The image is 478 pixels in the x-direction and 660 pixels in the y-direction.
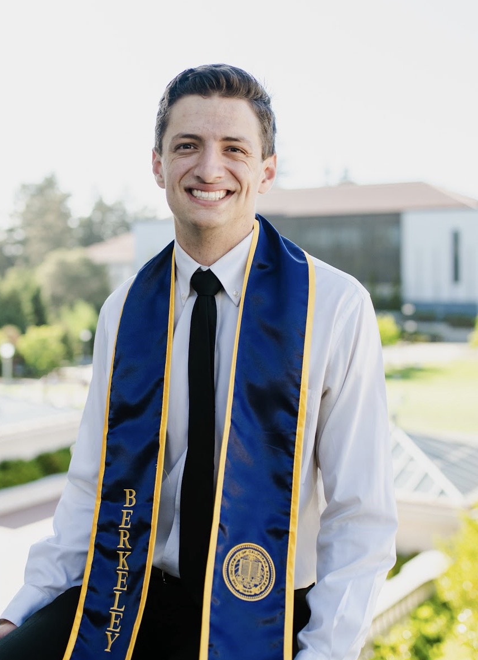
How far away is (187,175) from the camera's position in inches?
63.3

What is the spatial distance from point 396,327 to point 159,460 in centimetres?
3661

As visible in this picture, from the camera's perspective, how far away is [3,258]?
4740cm

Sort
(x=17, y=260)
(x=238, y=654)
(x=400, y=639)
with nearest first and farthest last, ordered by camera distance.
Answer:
1. (x=238, y=654)
2. (x=400, y=639)
3. (x=17, y=260)

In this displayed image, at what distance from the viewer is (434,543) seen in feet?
25.1

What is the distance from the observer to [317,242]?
1658 inches

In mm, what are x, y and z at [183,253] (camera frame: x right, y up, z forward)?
(-116, 161, 1716)

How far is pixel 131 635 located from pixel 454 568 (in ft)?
16.3

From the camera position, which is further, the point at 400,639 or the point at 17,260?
the point at 17,260

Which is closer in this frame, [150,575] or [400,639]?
[150,575]

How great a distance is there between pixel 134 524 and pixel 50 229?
154ft

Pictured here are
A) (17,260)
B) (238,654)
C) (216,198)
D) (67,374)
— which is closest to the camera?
(238,654)

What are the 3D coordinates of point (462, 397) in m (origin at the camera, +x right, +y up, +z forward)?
(7.98, -2.42, 29.49)

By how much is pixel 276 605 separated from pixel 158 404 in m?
0.45

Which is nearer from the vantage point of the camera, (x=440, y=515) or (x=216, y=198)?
(x=216, y=198)

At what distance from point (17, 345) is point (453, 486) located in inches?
917

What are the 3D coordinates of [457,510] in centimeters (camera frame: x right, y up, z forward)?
(227, -188, 857)

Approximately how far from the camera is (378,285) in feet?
138

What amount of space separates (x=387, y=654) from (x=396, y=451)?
16.1 feet

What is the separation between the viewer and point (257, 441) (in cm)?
151

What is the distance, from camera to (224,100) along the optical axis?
159 cm

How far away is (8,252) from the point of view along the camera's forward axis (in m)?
47.8

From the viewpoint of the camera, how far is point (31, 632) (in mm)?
1514
